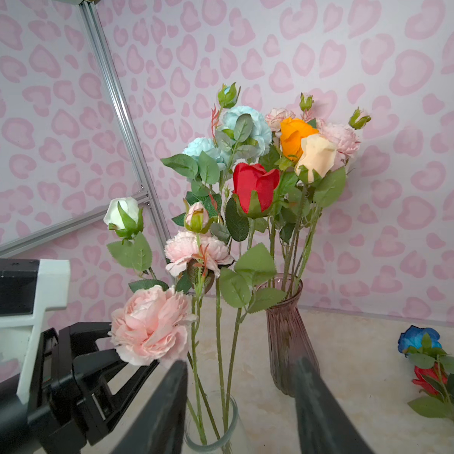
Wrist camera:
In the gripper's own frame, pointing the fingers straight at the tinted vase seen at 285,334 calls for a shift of 4 inches right and 11 inches down.
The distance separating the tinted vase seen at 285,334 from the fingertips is 16 inches.
